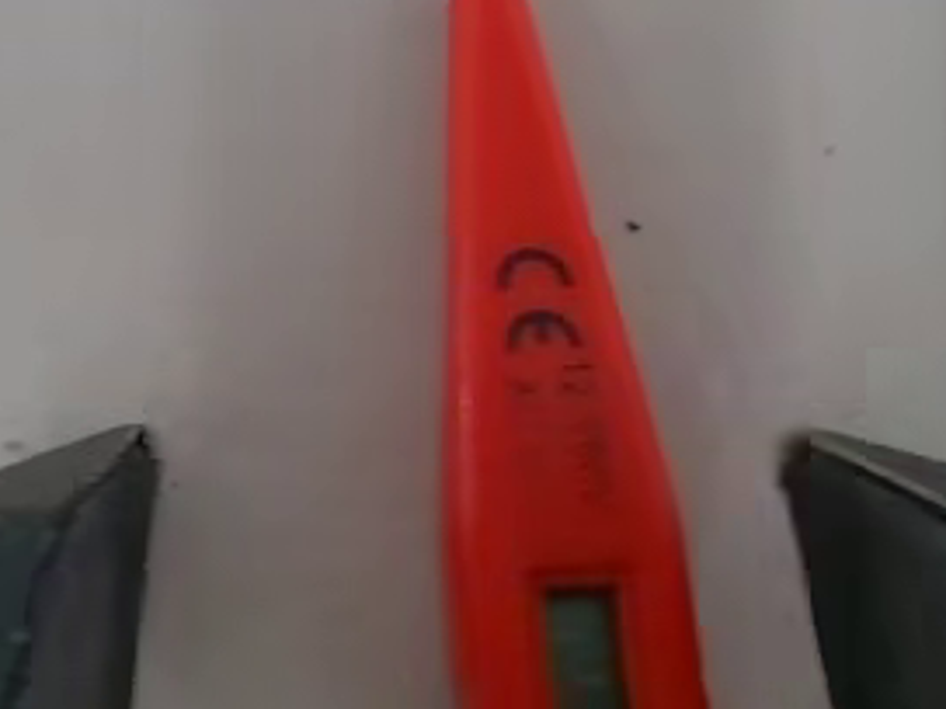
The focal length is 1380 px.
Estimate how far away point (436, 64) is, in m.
0.111
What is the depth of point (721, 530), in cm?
10.3
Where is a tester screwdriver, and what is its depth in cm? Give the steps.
Pixel: (572, 613)
Opposite edges: (447, 498), (664, 472)
Apparent size = sqrt((664 - 447)^2 + (498 - 472)^2) = 219 px
Real size: about 1.5 cm
Depth = focal length * real size / apparent size = 1380 * 1.5 / 219 = 9.5 cm
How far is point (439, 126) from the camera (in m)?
0.110
